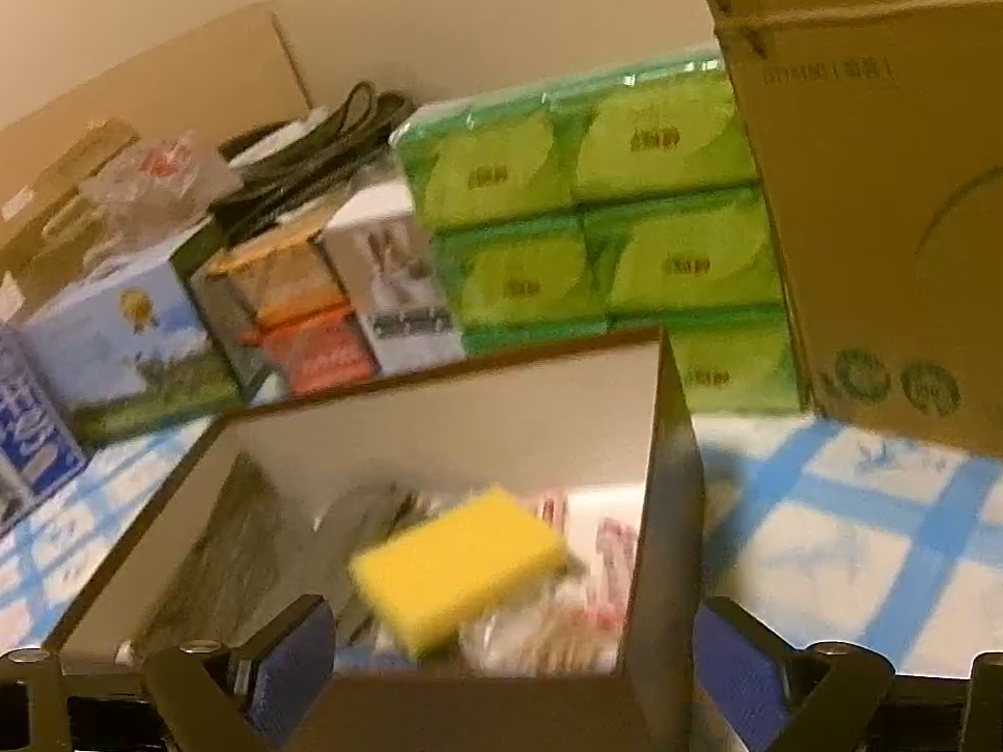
Taking its longest dimension, the sponge measures about 11.0cm.
The brown box at (588, 411) sits 48.5cm from the camera.
